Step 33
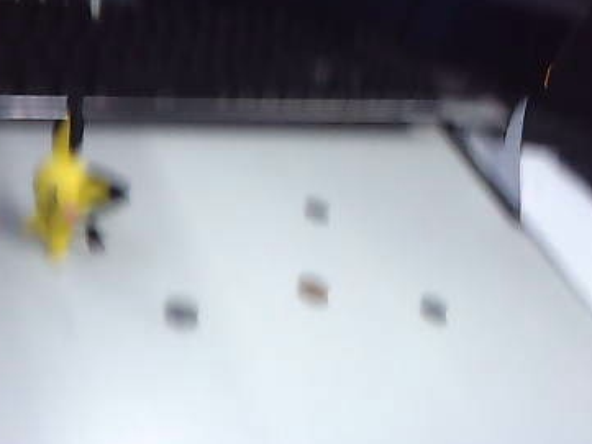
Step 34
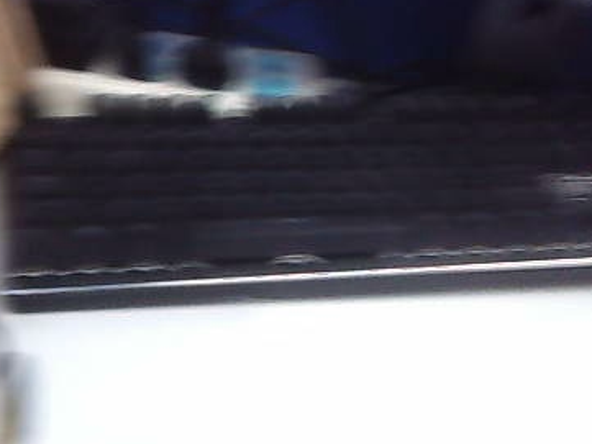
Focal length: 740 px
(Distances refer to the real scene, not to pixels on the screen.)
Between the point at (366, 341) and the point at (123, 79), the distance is 9 in.
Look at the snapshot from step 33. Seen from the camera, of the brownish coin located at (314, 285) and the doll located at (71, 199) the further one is the brownish coin.
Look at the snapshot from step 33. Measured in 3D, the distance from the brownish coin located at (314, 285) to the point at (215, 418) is 5 in.
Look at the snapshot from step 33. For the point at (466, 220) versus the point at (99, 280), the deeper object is the point at (466, 220).
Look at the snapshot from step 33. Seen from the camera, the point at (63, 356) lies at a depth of 13 in.
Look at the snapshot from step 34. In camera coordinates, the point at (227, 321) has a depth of 13 in.
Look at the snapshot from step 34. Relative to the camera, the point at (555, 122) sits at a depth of 18 in.
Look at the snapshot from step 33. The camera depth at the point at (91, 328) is 14 in.
